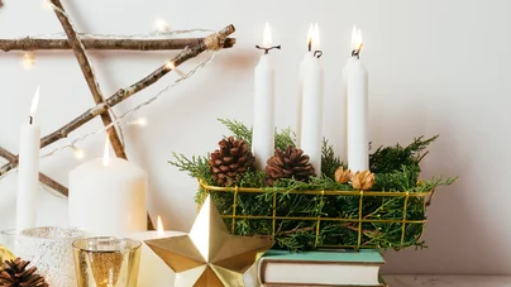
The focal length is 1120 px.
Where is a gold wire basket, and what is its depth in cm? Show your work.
Location: (324, 215)
Edges: (200, 200), (425, 223)
Span in pixels = sqrt((425 - 200)^2 + (223 - 200)^2) = 226 px
Actual span ≈ 25.0 cm
Distance = focal length * actual span / span in pixels = 1120 * 25.0 / 226 = 123.9 cm
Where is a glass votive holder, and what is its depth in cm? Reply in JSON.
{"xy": [108, 276], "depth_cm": 119.9}
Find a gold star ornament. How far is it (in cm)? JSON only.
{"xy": [209, 263], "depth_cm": 121.6}
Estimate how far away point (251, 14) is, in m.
1.450
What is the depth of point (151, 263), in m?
1.253
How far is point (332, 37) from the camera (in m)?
1.447
